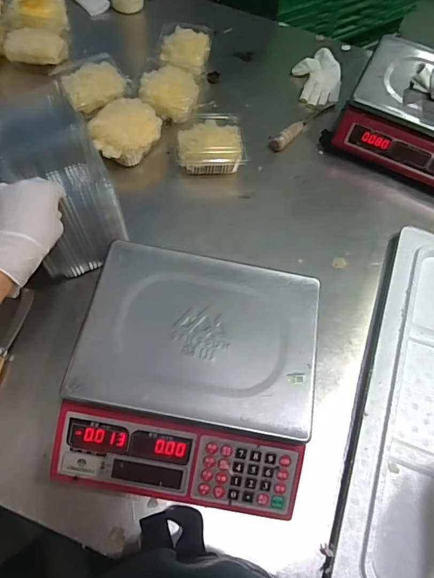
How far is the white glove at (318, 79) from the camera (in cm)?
89.0
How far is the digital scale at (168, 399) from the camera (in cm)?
53.6
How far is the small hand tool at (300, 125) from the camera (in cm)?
83.5
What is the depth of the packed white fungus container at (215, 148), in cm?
76.5
